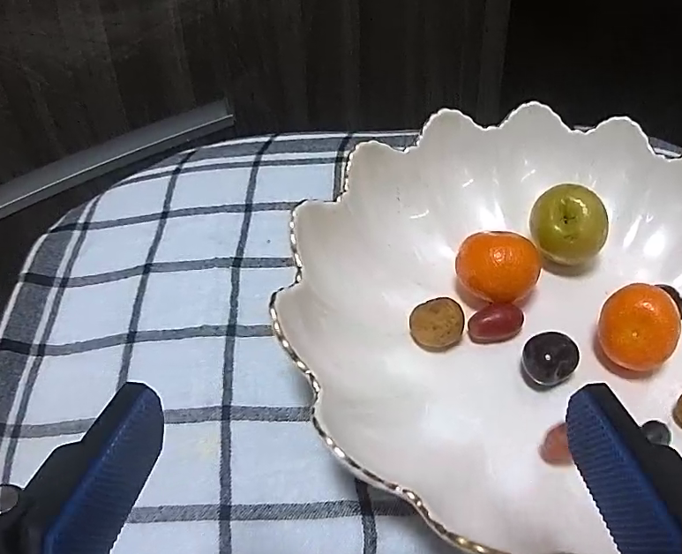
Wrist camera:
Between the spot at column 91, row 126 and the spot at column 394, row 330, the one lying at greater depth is the spot at column 91, row 126.
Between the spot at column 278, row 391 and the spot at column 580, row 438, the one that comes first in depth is the spot at column 580, row 438.
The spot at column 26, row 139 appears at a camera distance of 0.491 m.
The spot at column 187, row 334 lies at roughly 0.298 m from the camera.
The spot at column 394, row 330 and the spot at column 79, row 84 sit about 0.425 m from each other.
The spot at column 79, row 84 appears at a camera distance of 0.488 m.
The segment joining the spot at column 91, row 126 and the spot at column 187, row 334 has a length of 0.350 m.
